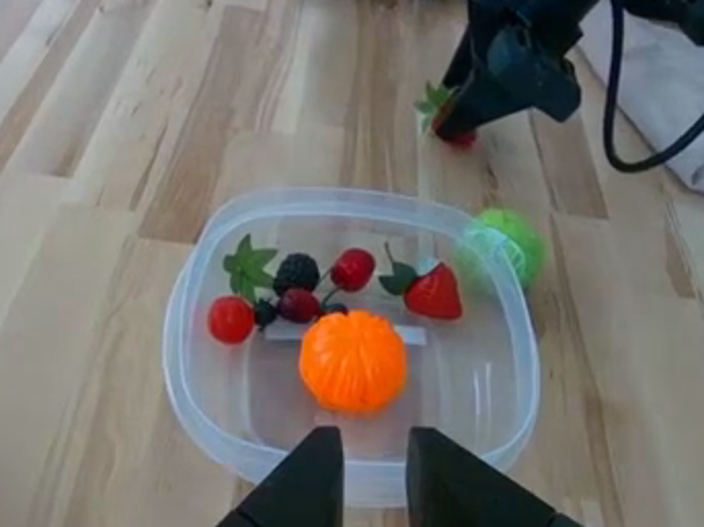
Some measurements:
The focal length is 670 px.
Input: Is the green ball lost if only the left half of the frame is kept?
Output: yes
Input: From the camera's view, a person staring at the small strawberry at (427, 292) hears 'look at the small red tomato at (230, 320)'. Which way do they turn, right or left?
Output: left
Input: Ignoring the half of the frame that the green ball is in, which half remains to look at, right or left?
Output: left
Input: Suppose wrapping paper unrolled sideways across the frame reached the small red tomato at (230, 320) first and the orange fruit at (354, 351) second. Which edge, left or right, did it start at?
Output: left
